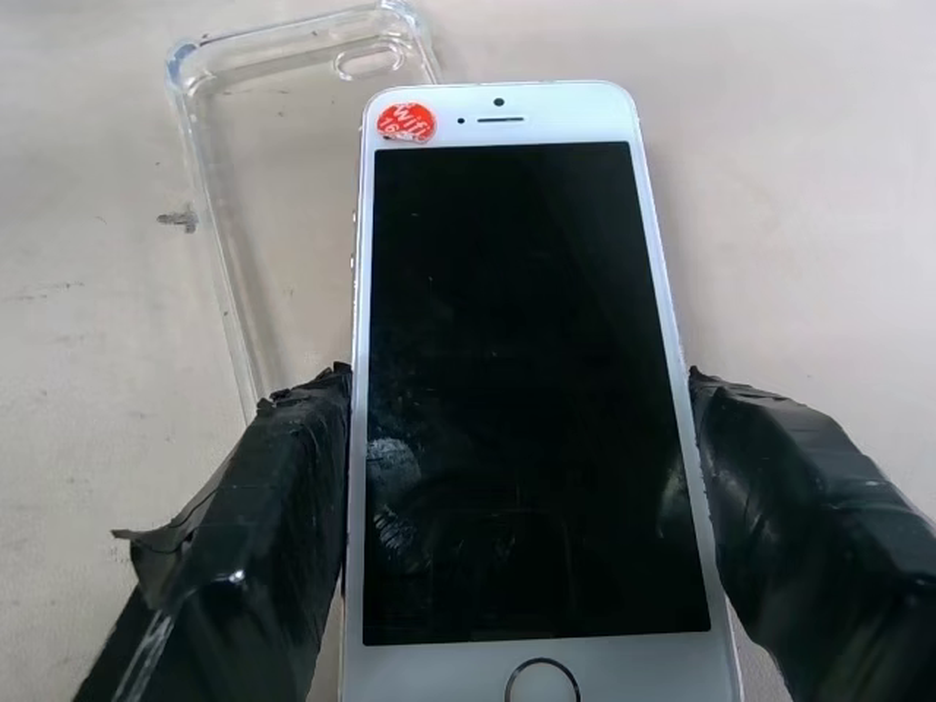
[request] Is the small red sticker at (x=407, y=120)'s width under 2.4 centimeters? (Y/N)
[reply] Y
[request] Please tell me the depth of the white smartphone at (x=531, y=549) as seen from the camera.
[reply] ~9 centimeters
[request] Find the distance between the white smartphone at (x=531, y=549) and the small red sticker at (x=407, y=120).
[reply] ~9 centimeters
